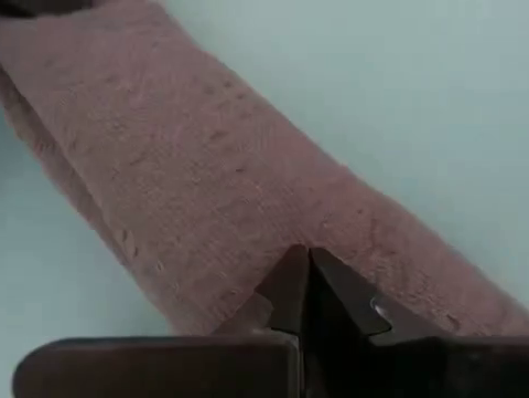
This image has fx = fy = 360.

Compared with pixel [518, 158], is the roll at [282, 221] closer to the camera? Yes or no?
Yes.
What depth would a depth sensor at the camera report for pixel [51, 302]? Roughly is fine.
14 cm.
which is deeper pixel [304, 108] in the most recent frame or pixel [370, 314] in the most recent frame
Pixel [304, 108] in the most recent frame.
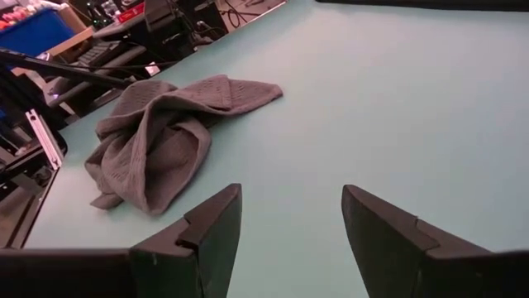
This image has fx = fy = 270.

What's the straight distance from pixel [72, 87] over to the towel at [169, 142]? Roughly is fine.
64 cm.
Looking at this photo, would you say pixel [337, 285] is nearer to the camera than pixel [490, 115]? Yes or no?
Yes.
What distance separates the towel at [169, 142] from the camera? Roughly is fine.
37 cm.
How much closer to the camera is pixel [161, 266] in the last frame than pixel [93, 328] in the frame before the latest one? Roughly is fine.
9 cm.
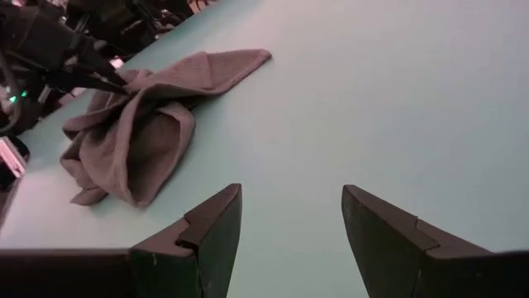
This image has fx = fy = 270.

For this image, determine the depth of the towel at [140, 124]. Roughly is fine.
36 cm.
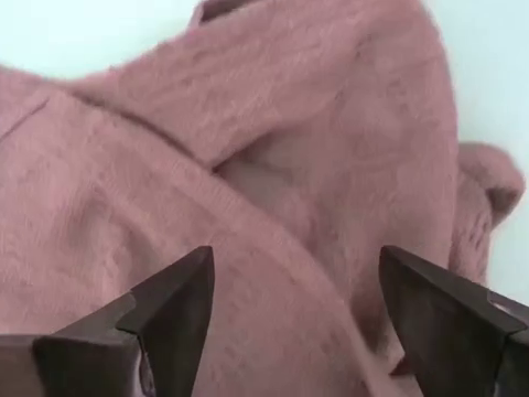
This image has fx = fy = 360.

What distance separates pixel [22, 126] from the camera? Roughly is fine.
16 cm.
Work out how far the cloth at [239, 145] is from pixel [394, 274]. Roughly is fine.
8 cm.
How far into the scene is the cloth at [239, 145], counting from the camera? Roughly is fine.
15 cm.
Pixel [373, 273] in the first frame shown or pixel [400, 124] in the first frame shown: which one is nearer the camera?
Pixel [373, 273] in the first frame shown.
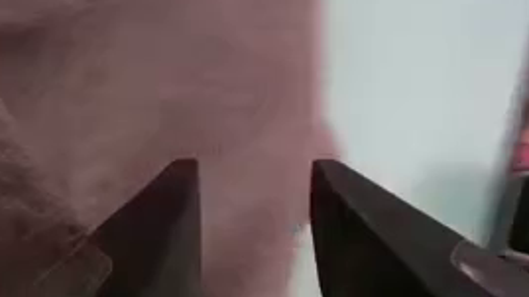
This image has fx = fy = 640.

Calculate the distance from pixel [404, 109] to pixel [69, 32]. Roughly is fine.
17 cm.
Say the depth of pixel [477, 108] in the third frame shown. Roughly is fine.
22 cm.
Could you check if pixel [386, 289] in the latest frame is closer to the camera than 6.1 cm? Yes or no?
No.
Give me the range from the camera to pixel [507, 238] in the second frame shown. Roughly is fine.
18 cm.
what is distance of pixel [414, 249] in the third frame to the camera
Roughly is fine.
6 cm.
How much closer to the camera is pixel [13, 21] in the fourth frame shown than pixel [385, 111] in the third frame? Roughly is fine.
6 cm.
